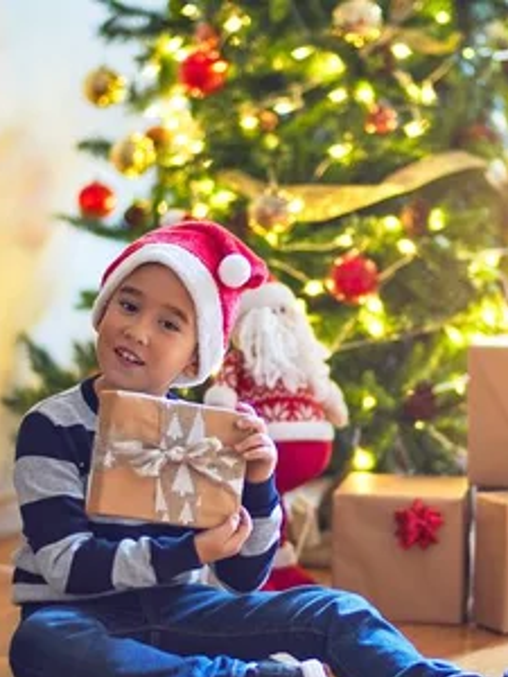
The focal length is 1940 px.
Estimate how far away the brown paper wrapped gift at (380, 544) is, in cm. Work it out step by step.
Edge pixels: (402, 475), (402, 623)
Physical size ≈ 23.5 cm
Size in the image = 623 − 475 = 148 px
Distance = focal length × physical size / size in the image = 1940 × 23.5 / 148 = 308.0 cm
